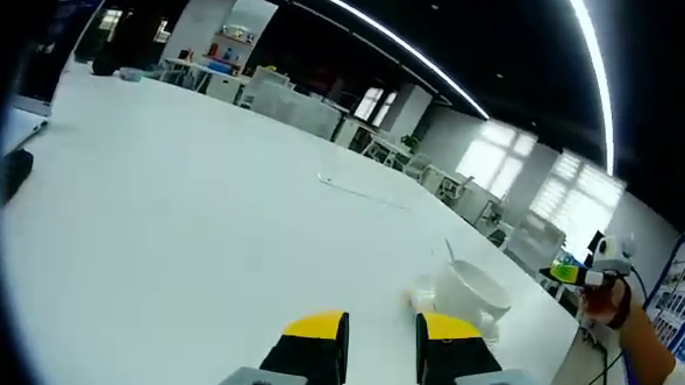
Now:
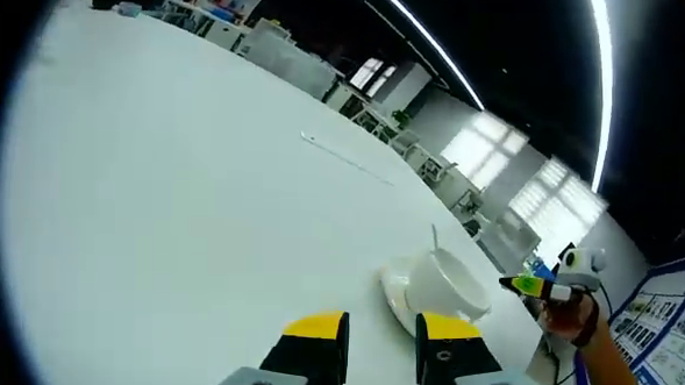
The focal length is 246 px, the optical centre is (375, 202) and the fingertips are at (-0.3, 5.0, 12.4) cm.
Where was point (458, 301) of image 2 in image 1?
[481, 304]
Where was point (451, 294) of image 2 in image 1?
[474, 299]
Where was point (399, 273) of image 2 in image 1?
[423, 289]
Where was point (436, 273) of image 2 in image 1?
[457, 283]
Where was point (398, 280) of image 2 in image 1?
[424, 295]
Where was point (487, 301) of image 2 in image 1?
[509, 300]
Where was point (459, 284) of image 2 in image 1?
[480, 288]
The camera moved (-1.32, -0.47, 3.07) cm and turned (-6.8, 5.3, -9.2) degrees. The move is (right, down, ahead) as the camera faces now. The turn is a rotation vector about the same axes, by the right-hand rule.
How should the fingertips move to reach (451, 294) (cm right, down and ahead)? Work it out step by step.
Same point in image 1: (474, 299)
Lens distortion: too large to triangulate
Depth ≈ 22.0 cm
Right of the camera ≈ 7.4 cm
Down from the camera ≈ 9.0 cm
From the fingertips = (right, down, depth) - fingertips = (7.4, 9.0, 22.0) - (-0.3, 5.0, 12.4) = (7.7, 4.0, 9.6) cm
Is that point where the fingertips would close? no
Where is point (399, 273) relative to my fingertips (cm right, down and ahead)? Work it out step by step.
Same point in image 1: (423, 289)
Lens distortion: too large to triangulate
Depth ≈ 29.7 cm
Right of the camera ≈ 3.0 cm
Down from the camera ≈ 8.8 cm
From the fingertips = (right, down, depth) - fingertips = (3.0, 8.8, 29.7) - (-0.3, 5.0, 12.4) = (3.3, 3.8, 17.3) cm
Is that point where the fingertips would close? no
